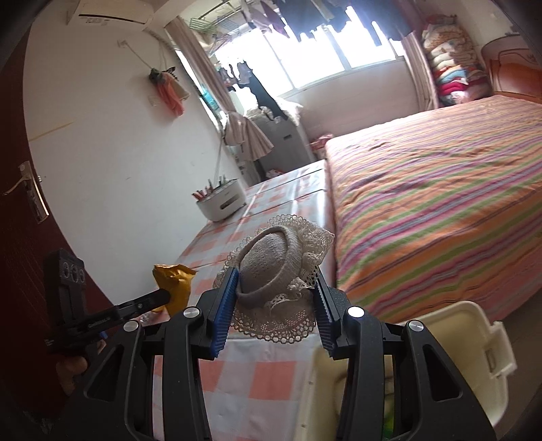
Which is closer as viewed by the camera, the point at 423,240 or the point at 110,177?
the point at 423,240

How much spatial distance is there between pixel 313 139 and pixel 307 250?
2.664 m

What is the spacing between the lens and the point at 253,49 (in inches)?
80.85

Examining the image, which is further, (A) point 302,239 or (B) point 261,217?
(B) point 261,217

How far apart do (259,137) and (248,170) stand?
1.142 ft

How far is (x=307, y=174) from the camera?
0.898m

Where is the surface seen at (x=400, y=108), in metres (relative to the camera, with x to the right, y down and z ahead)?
(1.661, -1.479, 2.023)

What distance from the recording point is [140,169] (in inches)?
34.19

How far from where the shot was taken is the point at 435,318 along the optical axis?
164 millimetres

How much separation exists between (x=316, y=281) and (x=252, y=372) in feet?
0.676

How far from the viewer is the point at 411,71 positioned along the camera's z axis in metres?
1.655

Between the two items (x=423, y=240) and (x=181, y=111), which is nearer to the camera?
(x=423, y=240)

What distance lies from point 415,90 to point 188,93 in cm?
266.3

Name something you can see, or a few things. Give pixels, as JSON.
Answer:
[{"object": "bin", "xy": [451, 326]}, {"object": "lace brim", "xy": [274, 323]}]

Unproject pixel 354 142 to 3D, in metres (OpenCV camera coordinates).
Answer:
(0.457, -0.446, 1.041)

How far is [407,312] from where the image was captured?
0.272 meters

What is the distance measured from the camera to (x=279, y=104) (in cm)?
177.8

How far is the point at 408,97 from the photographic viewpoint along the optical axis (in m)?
1.913
